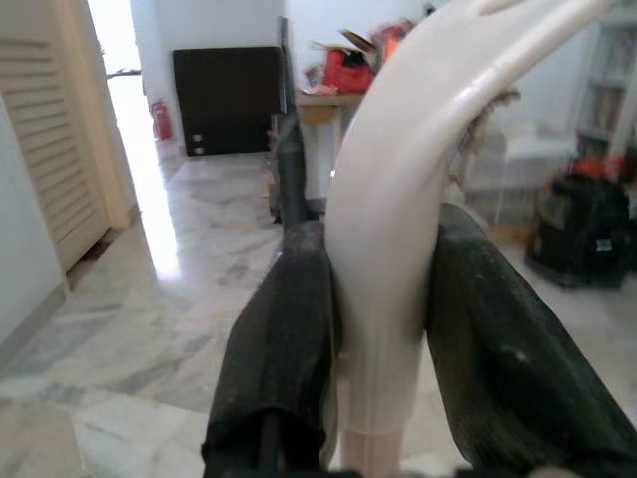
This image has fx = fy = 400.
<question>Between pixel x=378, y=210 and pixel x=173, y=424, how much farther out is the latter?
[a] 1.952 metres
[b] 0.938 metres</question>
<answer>[b] 0.938 metres</answer>
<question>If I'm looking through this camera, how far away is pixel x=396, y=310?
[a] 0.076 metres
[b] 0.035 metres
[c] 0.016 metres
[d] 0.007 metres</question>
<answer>[a] 0.076 metres</answer>
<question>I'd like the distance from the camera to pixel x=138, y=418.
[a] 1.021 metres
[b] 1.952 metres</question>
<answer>[a] 1.021 metres</answer>
